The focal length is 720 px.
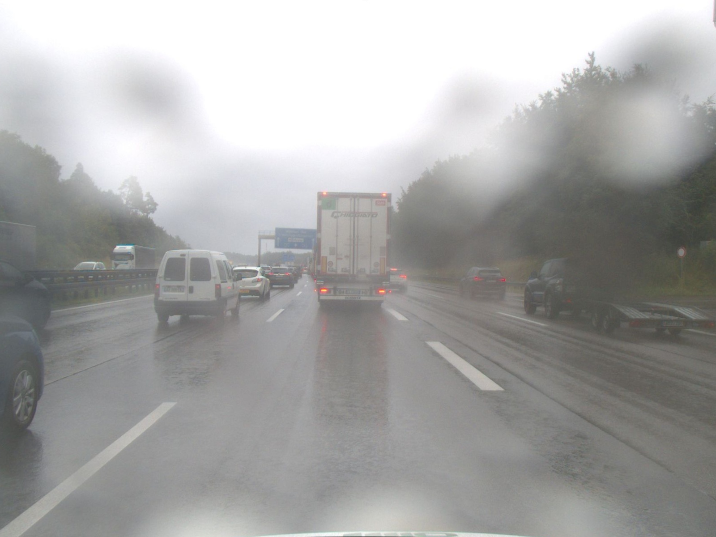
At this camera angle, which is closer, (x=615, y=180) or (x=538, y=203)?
(x=615, y=180)

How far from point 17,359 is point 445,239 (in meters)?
19.9

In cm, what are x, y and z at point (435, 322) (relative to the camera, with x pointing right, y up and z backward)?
(266, -178, -2495)

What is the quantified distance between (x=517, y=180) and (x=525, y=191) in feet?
37.1

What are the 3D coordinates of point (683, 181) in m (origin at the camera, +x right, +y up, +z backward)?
(22.07, 5.65, -48.91)

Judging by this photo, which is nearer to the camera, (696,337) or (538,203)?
(696,337)

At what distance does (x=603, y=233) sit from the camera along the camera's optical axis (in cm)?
5699

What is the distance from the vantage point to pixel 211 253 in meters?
18.8

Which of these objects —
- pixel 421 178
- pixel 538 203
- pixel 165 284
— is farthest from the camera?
pixel 538 203

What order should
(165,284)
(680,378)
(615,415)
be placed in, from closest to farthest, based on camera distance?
(615,415) < (680,378) < (165,284)

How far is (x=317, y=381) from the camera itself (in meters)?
25.1

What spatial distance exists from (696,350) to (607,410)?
30.5ft

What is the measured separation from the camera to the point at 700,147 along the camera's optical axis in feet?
201

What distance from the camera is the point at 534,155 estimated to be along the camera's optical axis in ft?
211

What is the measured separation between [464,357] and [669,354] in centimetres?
600

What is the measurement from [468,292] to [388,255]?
1265 centimetres

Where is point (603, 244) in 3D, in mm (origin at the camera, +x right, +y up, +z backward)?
(19629, 1875, -57804)

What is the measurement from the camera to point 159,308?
61.1 ft

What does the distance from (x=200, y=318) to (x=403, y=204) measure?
924 centimetres

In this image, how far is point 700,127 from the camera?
65331 mm

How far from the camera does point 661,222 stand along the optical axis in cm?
4975

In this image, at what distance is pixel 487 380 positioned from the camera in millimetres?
9889
